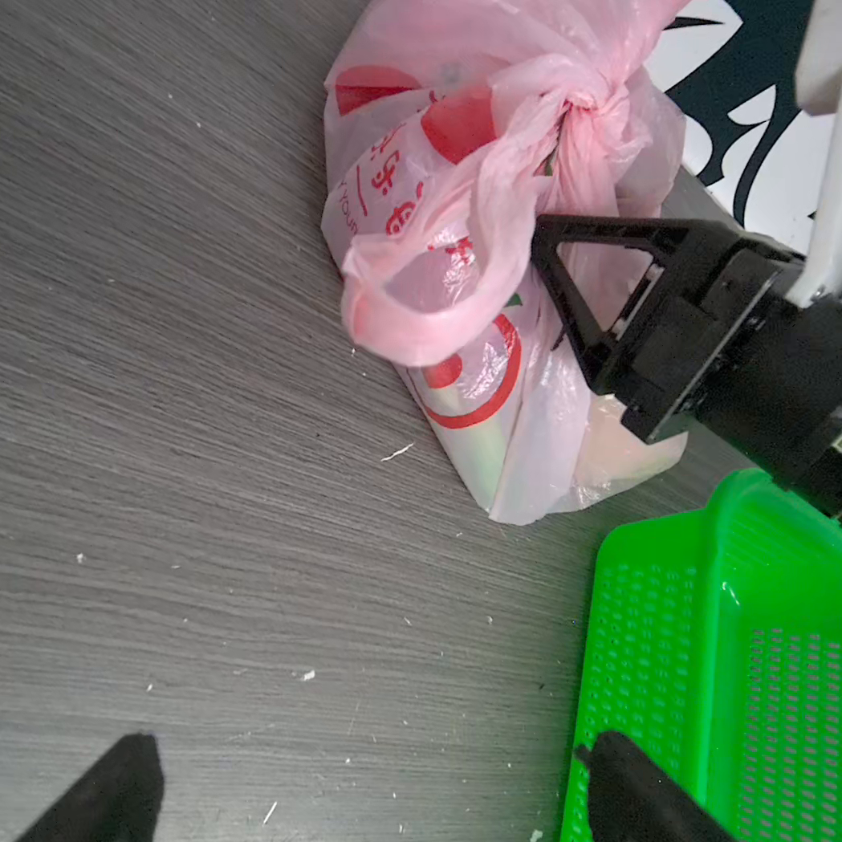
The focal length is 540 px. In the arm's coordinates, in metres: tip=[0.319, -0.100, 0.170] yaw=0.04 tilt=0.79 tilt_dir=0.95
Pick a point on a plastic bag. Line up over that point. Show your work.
Plastic bag: pixel (500, 114)
Spot straight below the gripper: (162, 633)
Gap right in the image ~ 0.093 m
Gap up in the image ~ 0.187 m
Image right, in the arm's axes = (cos(yaw), sin(yaw)) = (cos(0.04), sin(0.04)) = (0.999, 0.040)
Image up, in the arm's axes = (-sin(yaw), cos(yaw)) = (-0.040, 0.999)
Move = gap right * image right + gap up * image up = 0.093 * (0.999, 0.040) + 0.187 * (-0.040, 0.999) = (0.085, 0.191) m
New position = tip + move = (0.319, -0.100) + (0.085, 0.191) = (0.404, 0.091) m
Length of the move = sqrt(0.085**2 + 0.191**2) = 0.209 m
Lined up to begin with (within 0.02 m)? 0.209 >= 0.02, so no
